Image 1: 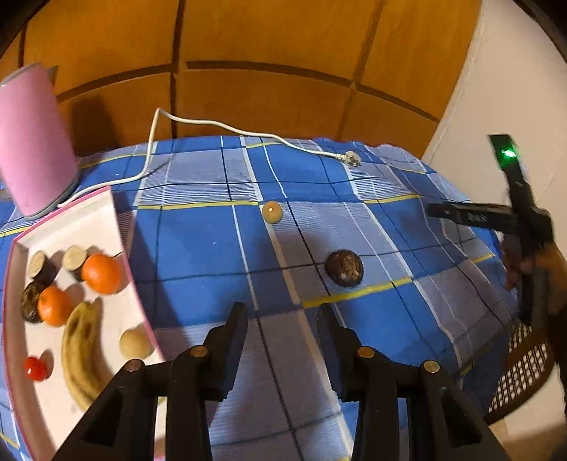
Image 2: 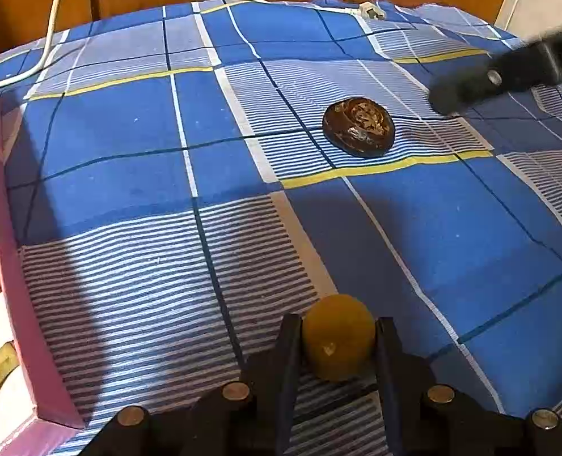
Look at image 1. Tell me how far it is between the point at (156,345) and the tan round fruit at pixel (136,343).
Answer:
21 millimetres.
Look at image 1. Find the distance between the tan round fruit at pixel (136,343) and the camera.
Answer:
127 millimetres.
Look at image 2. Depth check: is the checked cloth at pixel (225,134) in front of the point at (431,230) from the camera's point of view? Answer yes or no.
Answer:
No.
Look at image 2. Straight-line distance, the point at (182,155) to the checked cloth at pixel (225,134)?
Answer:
32 millimetres.
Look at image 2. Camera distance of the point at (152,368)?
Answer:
111 millimetres.
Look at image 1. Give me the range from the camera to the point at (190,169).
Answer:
331 millimetres.
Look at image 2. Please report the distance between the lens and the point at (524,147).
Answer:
238 millimetres.
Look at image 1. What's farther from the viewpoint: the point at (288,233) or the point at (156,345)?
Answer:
The point at (288,233).
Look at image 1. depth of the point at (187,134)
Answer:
420 millimetres.
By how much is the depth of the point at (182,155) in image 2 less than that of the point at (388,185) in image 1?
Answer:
195 millimetres.
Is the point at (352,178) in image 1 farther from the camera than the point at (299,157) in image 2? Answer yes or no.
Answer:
Yes.
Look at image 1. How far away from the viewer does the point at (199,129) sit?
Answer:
421 millimetres.
